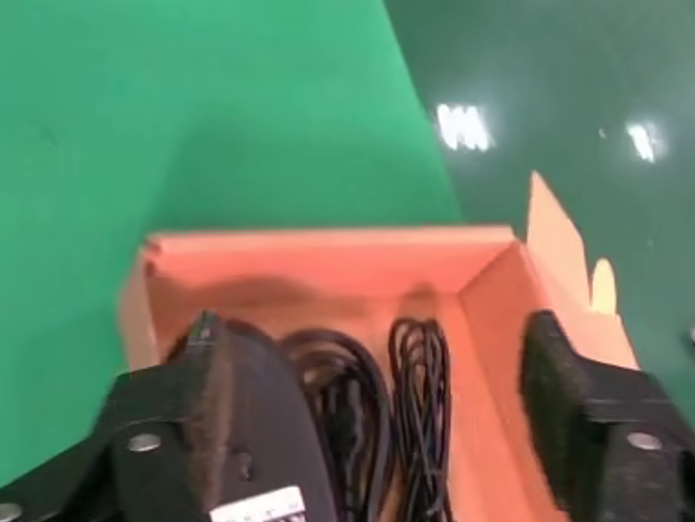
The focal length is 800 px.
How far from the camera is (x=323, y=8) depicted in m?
0.545

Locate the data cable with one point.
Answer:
(349,396)

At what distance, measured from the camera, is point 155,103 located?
423 millimetres

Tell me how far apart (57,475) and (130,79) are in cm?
34.8

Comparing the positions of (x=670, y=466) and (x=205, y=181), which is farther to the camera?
(x=205, y=181)

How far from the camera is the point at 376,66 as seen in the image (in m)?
0.542

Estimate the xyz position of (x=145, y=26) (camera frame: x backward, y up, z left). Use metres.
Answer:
(-0.448, 0.130, 0.113)

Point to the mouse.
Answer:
(278, 453)

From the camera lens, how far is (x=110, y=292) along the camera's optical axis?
0.352 meters

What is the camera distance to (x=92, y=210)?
0.369m

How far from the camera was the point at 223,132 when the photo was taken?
438 mm

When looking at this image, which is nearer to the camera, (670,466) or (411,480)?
(670,466)

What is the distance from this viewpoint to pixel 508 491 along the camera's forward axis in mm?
401

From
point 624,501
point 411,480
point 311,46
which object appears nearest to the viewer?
point 624,501

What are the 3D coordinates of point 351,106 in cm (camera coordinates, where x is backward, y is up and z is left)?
(-50.7, 9.6, -0.2)

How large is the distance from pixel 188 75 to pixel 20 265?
0.161m

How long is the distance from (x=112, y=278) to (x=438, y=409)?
0.541 ft

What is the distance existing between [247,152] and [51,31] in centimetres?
11.6

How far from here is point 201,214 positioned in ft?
1.319
